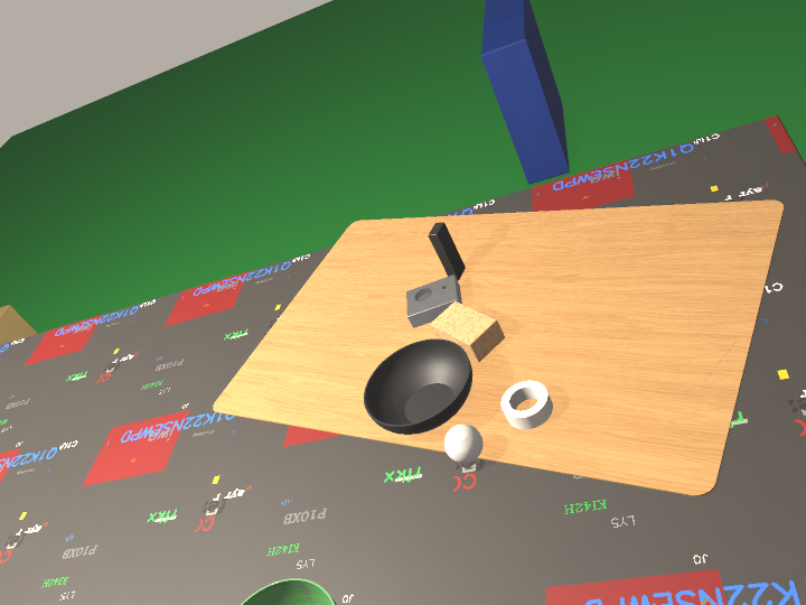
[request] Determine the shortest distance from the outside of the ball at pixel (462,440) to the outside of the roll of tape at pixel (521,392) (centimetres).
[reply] 3.4
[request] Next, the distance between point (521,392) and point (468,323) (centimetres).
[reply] 12.6
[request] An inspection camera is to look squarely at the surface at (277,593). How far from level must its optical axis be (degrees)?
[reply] 5
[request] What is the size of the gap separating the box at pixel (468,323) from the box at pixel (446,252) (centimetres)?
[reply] 8.0
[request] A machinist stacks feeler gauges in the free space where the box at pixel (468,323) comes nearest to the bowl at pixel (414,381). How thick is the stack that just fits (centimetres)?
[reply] 1.4
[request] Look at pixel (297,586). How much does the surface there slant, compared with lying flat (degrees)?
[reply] 86
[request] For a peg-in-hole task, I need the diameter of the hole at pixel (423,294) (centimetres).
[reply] 2.5
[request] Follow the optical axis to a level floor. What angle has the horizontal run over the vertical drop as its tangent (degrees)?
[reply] 55
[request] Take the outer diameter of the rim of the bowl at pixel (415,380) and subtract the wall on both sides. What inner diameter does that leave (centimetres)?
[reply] 12.4
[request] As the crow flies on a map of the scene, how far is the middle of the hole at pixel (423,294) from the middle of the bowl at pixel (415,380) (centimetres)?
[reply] 18.0
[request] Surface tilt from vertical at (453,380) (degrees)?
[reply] 60
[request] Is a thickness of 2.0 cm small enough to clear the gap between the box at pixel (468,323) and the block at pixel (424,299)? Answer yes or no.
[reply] no
